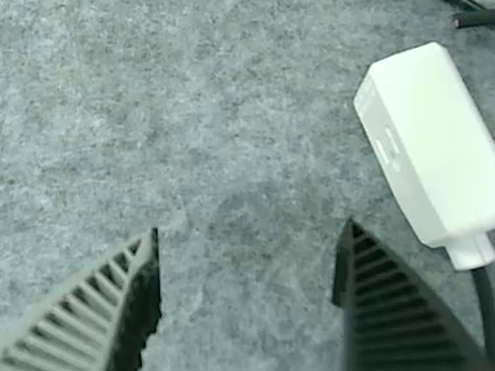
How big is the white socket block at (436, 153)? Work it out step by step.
Physical span: about 5.8 cm
Edge pixels: (388, 57), (491, 263)
Span in the image = sqrt((491 - 388)^2 + (263 - 57)^2) = 230 px
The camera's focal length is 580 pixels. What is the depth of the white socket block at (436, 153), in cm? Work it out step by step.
Depth = focal length * physical span / span in the image = 580 * 5.8 / 230 = 14.6 cm
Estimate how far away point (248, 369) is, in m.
0.157
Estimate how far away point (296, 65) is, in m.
0.185
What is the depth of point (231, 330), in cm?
16.1
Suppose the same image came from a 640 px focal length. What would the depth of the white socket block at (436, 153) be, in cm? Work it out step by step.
Depth = focal length * physical span / span in the image = 640 * 5.8 / 230 = 16.1 cm
